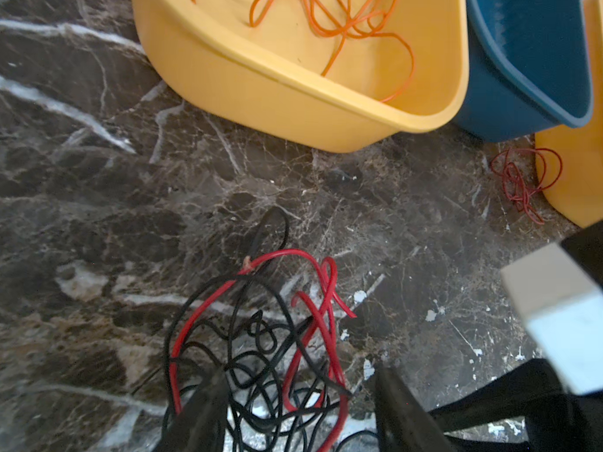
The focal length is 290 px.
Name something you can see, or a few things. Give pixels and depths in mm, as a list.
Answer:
- blue tray (493, 102): 205 mm
- small red coil (521, 179): 288 mm

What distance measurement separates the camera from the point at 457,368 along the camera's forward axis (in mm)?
212

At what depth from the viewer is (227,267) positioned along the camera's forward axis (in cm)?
14.5

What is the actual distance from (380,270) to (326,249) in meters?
0.042

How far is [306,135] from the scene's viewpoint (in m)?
0.150

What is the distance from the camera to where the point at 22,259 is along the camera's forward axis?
0.109m

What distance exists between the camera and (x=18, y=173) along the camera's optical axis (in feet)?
0.367

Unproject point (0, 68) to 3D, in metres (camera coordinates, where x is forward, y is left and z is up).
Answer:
(0.113, 0.118, 0.058)

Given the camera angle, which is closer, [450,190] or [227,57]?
[227,57]

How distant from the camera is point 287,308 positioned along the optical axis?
0.156m

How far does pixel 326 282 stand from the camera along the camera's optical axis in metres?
0.166

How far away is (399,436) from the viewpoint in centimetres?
7.5

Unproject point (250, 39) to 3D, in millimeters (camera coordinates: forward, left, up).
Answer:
(163, 29, 99)

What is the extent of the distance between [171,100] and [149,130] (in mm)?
19

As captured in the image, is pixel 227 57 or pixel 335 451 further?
pixel 335 451

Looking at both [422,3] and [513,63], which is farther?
[513,63]

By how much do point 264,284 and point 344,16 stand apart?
17.6 cm
